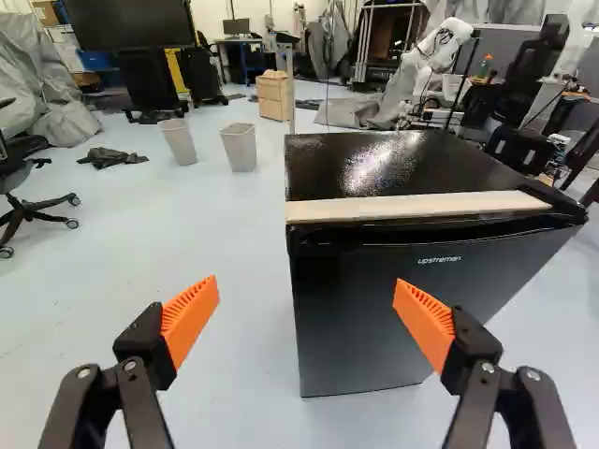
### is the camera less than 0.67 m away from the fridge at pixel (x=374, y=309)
yes

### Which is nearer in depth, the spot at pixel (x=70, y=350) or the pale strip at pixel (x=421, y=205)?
The pale strip at pixel (x=421, y=205).

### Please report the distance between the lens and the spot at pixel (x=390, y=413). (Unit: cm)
Close to 78.2 cm.

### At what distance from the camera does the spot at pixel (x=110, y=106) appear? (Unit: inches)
178.1 in, roughly.

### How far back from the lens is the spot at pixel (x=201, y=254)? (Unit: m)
Close to 1.356 m.

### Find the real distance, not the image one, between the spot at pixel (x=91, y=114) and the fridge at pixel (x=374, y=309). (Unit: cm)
It comes to 487.5 cm.

